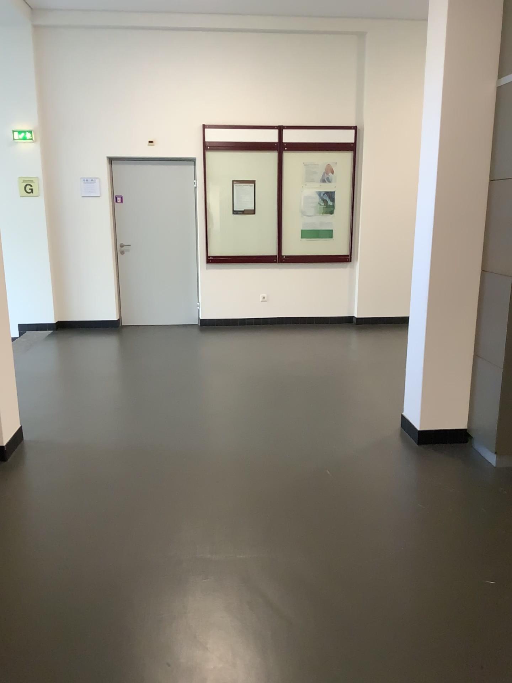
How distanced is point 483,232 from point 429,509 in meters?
1.61

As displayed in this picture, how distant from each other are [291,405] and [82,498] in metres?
1.79

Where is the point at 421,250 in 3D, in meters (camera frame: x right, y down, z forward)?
(0.96, -0.52, 3.32)

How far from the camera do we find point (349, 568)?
2330 millimetres

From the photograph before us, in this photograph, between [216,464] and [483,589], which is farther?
[216,464]

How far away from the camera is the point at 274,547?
248 centimetres

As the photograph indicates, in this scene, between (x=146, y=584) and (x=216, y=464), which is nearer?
(x=146, y=584)

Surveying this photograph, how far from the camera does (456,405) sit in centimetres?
354

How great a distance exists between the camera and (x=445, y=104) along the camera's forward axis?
10.2 feet

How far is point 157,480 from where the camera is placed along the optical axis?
3.06 m

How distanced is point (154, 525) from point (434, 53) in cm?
285

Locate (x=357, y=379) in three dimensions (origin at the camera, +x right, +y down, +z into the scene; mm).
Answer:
(855, 335, 4844)

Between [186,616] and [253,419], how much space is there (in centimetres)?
198

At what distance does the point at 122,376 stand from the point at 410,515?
9.67ft

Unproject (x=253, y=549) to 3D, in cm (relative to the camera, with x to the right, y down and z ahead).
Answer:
(-2, 91, 245)

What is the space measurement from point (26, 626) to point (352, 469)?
1835 millimetres

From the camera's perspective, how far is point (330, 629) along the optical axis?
1.99 meters

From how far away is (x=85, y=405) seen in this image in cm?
420

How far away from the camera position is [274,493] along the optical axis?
9.64ft

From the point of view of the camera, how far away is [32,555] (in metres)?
2.42
